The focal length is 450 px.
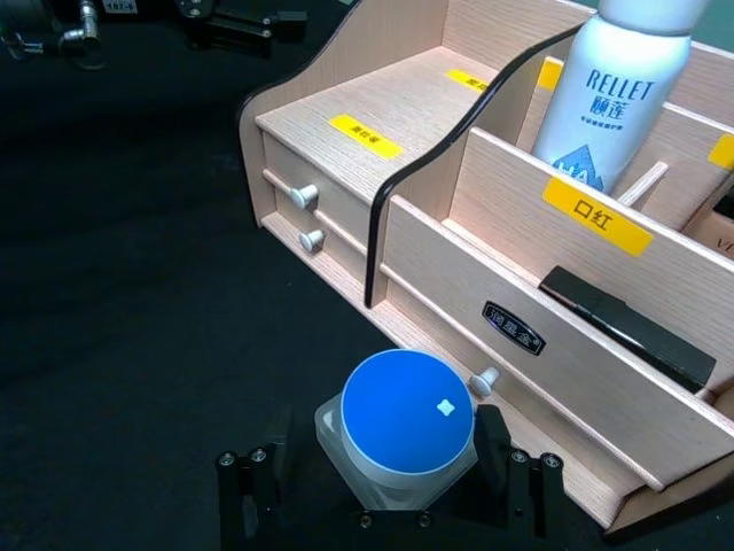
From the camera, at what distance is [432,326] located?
0.249 metres

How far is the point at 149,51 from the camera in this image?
50.2cm

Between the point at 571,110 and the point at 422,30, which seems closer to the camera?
the point at 571,110

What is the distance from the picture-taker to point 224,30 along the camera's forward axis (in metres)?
0.272

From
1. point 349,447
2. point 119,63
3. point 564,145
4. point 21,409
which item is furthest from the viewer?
point 119,63

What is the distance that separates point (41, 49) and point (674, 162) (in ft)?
1.276

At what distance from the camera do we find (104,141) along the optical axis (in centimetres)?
38.4

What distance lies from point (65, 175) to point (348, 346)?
0.890 feet

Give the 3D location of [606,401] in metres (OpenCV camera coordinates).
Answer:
(0.094, 0.049, 0.175)

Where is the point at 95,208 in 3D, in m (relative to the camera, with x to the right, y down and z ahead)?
(-0.197, -0.050, 0.329)

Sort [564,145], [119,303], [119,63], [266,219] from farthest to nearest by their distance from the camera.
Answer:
1. [119,63]
2. [266,219]
3. [119,303]
4. [564,145]

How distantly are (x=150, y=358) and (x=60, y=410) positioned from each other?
4.8 centimetres

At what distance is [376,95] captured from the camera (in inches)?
11.40

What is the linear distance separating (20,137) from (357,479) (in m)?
0.405

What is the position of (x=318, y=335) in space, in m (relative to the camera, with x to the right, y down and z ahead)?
(-0.027, 0.035, 0.266)

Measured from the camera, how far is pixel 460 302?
0.695 feet

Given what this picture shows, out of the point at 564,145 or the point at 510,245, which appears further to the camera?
the point at 510,245

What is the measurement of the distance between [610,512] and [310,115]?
0.258 m

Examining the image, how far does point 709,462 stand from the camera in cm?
15.3

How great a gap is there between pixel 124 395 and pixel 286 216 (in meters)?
0.150

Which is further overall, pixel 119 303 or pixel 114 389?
pixel 119 303

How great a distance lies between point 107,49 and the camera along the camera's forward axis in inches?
19.54

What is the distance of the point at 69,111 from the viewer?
0.412 metres
